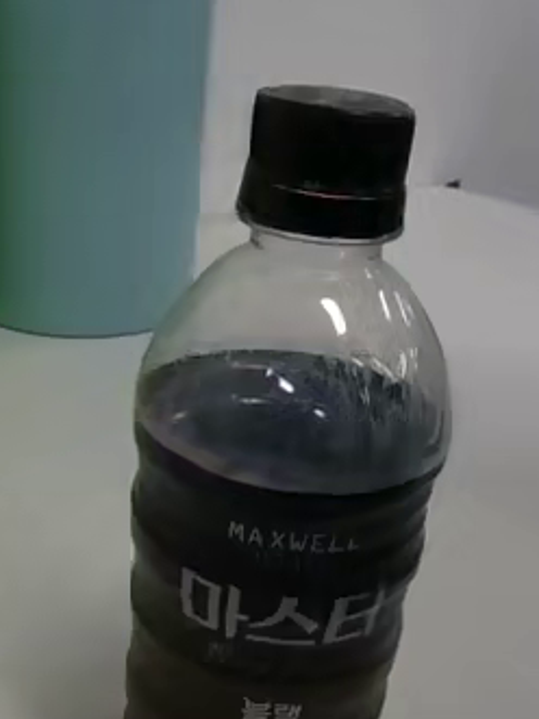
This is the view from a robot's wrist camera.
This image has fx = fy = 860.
Any PET bottle in view? Reply YES or NO.
Answer:
YES.
How far off is the surface at [114, 437] from the surface at [242, 109]? [centimeters]
Answer:
About 41.0 cm apart.
